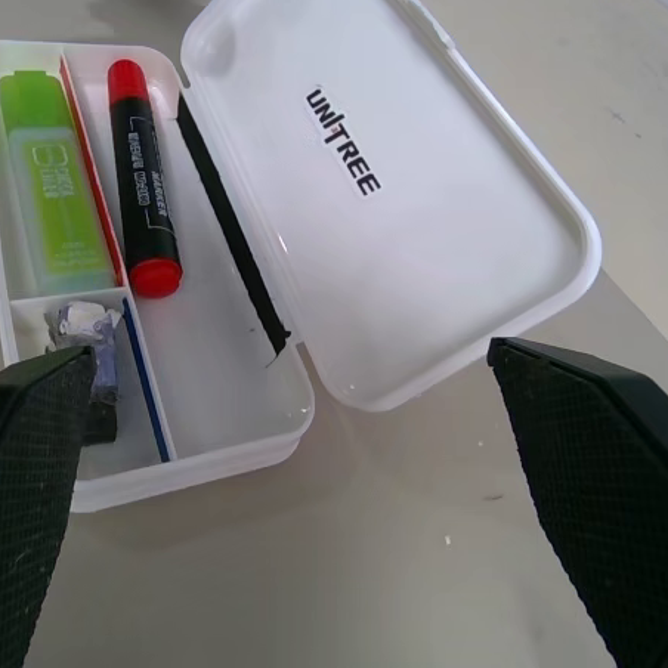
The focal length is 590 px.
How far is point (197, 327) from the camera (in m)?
0.21
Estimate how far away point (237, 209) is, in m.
0.22
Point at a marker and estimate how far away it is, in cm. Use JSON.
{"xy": [152, 260], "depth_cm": 19.4}
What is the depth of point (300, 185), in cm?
21.0
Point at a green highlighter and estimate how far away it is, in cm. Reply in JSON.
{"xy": [67, 246], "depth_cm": 19.2}
